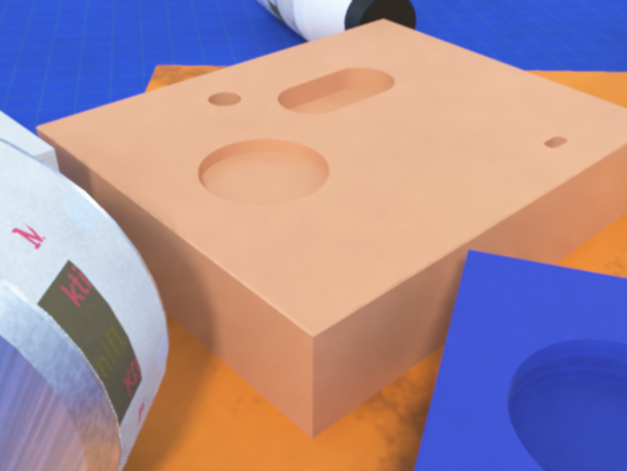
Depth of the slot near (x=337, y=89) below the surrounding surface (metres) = 0.008
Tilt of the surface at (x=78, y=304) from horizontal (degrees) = 61
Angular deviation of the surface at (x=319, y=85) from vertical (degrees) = 0
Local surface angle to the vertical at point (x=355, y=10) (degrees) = 29
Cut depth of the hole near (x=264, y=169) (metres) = 0.004
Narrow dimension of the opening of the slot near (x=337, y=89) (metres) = 0.023
